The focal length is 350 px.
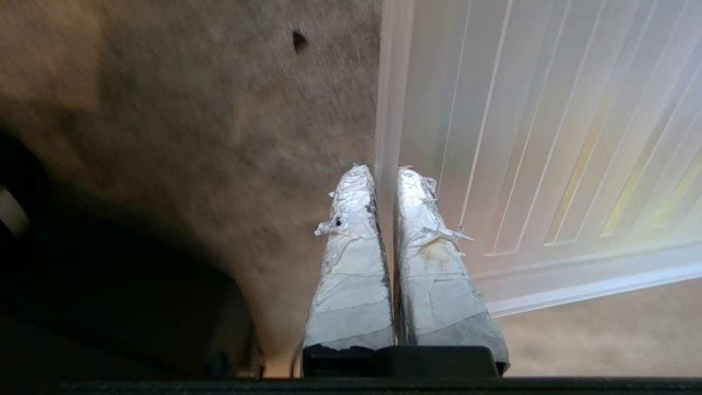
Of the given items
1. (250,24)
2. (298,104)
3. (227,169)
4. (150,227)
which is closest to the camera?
(250,24)

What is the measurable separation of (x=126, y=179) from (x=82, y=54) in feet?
0.448

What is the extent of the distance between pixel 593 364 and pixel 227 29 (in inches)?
25.44

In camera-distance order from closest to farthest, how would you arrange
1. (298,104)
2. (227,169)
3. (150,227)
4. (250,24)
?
(250,24) < (298,104) < (227,169) < (150,227)

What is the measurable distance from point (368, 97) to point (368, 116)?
1.8 cm

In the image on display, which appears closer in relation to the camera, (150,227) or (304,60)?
(304,60)

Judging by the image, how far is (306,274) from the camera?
1.598 ft

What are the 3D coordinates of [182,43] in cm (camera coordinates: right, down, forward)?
(-12.8, -11.8, 26.7)

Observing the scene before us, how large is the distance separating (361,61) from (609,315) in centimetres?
44.5

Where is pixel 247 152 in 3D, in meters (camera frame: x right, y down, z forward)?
(-0.100, -0.046, 0.338)

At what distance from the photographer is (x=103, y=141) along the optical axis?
33.8 cm

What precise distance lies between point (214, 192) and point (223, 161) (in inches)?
1.95

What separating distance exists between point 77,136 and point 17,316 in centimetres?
17.1

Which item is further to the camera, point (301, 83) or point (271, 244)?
point (271, 244)

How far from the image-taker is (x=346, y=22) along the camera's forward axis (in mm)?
249

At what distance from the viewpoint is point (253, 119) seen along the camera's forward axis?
311 millimetres

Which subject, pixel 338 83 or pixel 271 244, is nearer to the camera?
pixel 338 83

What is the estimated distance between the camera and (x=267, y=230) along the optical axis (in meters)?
0.422

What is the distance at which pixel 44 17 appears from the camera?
259mm

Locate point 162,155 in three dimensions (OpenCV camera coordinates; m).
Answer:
(-0.186, -0.044, 0.347)

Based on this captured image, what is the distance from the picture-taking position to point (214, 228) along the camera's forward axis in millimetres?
424

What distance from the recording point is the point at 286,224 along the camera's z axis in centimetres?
41.1

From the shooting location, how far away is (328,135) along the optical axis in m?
0.319
